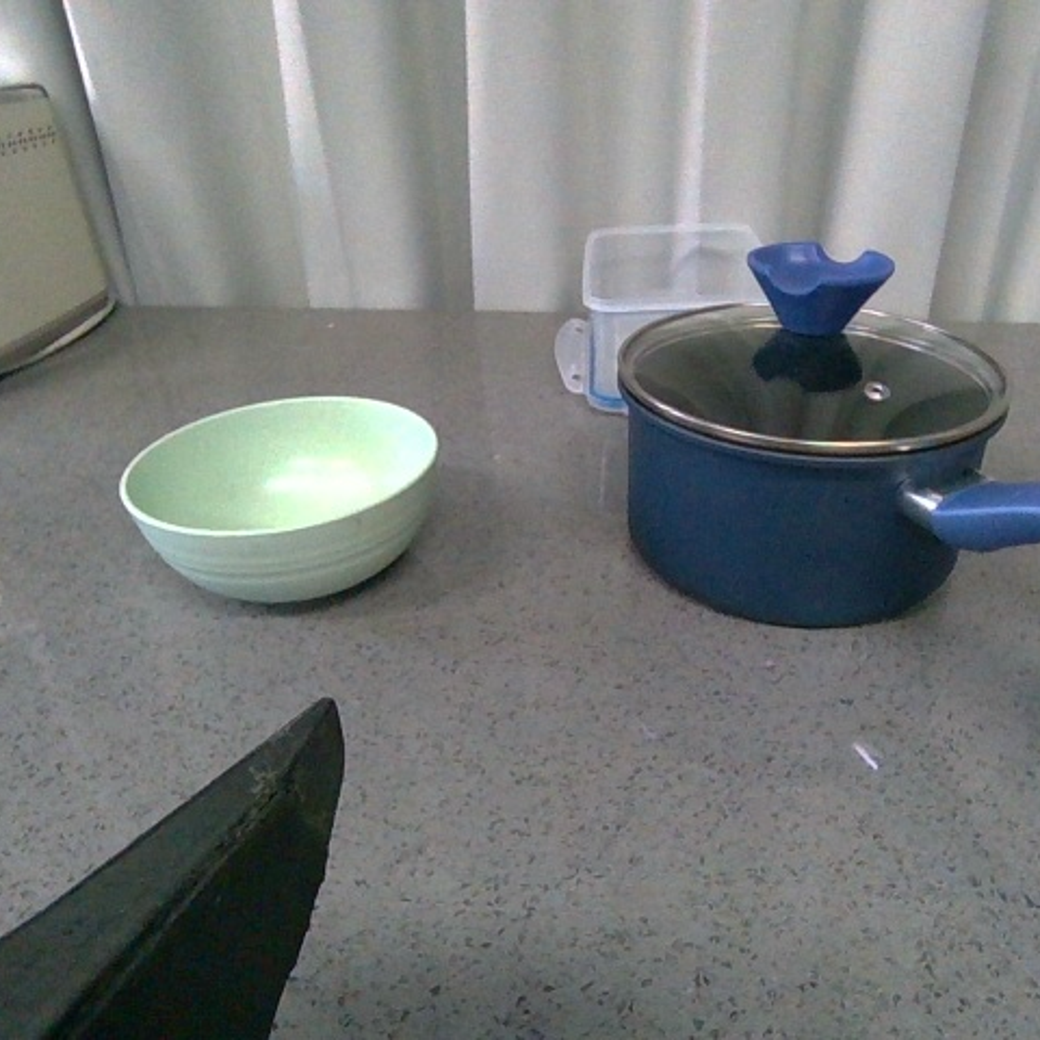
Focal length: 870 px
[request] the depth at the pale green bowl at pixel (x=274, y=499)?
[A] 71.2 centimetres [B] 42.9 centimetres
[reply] [B] 42.9 centimetres
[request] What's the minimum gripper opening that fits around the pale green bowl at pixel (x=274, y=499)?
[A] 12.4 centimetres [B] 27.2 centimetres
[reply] [A] 12.4 centimetres
